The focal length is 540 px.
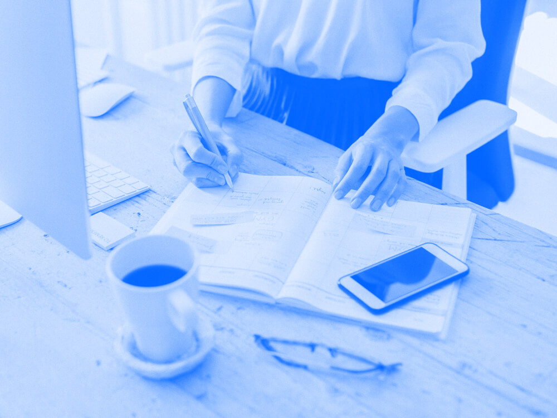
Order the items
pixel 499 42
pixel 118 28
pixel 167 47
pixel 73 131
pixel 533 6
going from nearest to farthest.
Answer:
pixel 73 131
pixel 499 42
pixel 167 47
pixel 533 6
pixel 118 28

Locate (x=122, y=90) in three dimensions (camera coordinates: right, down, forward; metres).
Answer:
(-0.32, -0.24, 1.10)

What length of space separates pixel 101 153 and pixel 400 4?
2.08ft

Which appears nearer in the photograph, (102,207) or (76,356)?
(76,356)

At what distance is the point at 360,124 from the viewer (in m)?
1.17

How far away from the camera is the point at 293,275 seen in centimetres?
64

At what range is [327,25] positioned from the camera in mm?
1102

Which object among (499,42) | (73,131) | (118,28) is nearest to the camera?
(73,131)

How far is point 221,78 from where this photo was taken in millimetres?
1078

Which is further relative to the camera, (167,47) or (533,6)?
(533,6)

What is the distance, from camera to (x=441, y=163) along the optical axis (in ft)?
2.77

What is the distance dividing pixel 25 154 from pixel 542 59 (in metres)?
1.83

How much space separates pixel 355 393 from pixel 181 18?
6.93 feet

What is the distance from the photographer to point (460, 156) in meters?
0.87

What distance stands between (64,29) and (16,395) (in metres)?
0.34

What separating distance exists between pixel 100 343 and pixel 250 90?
851 millimetres

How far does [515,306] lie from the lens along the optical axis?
63 centimetres

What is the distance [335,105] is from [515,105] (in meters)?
1.15

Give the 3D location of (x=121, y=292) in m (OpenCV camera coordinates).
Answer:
(-0.14, 0.08, 0.48)

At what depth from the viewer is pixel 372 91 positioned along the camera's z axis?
1140 mm

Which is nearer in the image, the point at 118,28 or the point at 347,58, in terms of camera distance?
the point at 347,58

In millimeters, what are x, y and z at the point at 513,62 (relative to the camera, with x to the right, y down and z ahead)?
(462, -288, 1062)

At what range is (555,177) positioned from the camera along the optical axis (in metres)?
1.99
